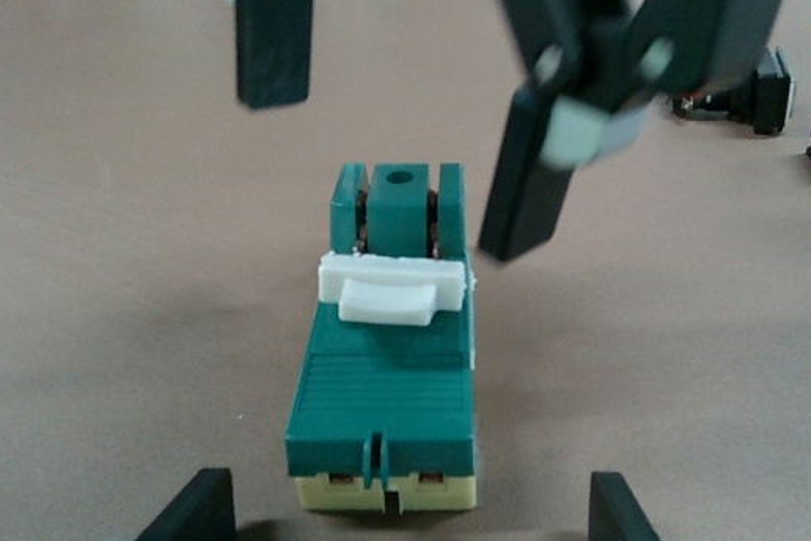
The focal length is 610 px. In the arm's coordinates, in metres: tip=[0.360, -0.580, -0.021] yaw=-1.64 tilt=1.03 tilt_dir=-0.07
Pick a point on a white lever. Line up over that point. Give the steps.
White lever: at (393, 287)
Spot straight below the gripper: (409, 509)
Gap right in the picture ~ -0.003 m
Gap up in the picture ~ 0.029 m
Picture right, in the arm's axes = (cos(yaw), sin(yaw)) = (cos(-1.64), sin(-1.64)) = (-0.069, -0.998)
Picture up, in the arm's axes = (-sin(yaw), cos(yaw)) = (0.998, -0.069)
Move = gap right * picture right + gap up * picture up = -0.003 * (-0.069, -0.998) + 0.029 * (0.998, -0.069) = (0.029, 0.001) m
Goal = tip + move = (0.360, -0.580) + (0.029, 0.001) = (0.389, -0.579) m
Distance to move = sqrt(0.029**2 + 0.001**2) = 0.029 m
Lined up to begin with (within 0.02 m)? 0.029 >= 0.02, so no
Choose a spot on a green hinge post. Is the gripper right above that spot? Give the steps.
Green hinge post: at (398, 205)
Spot straight below the gripper: (409, 509)
Gap right in the picture ~ -0.004 m
Gap up in the picture ~ 0.066 m
Picture right, in the arm's axes = (cos(yaw), sin(yaw)) = (cos(-1.64), sin(-1.64)) = (-0.069, -0.998)
Picture up, in the arm's axes = (-sin(yaw), cos(yaw)) = (0.998, -0.069)
Move = gap right * picture right + gap up * picture up = -0.004 * (-0.069, -0.998) + 0.066 * (0.998, -0.069) = (0.066, -0.001) m
Goal = tip + move = (0.360, -0.580) + (0.066, -0.001) = (0.426, -0.581) m
Distance to move = sqrt(0.066**2 + (-0.001)**2) = 0.066 m
Lined up (within 0.02 m)? 0.066 >= 0.02, so no
